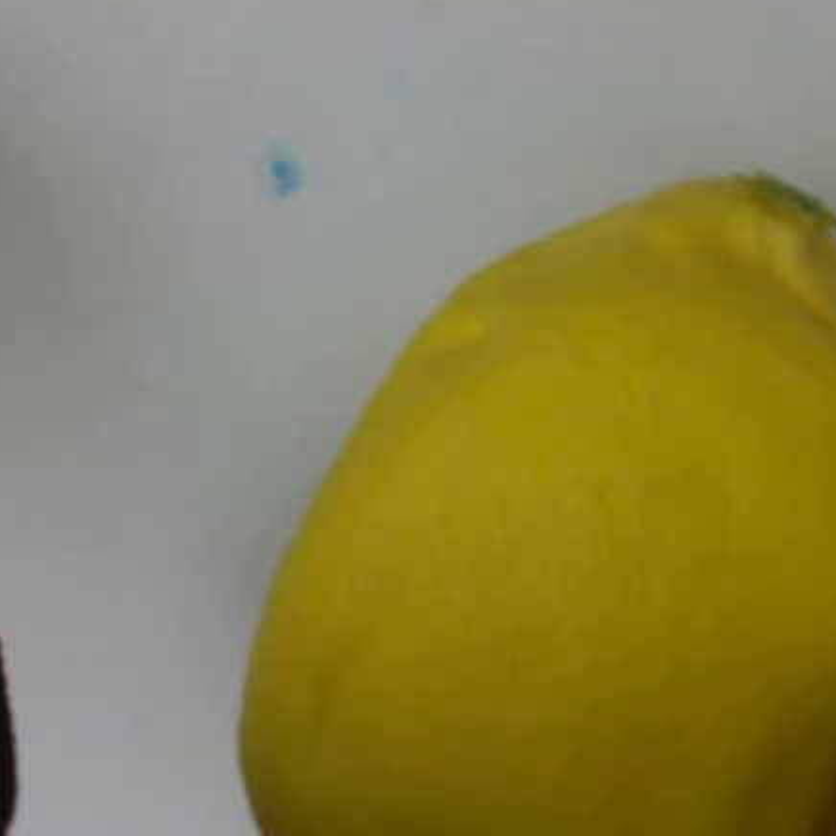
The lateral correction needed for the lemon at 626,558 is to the right.
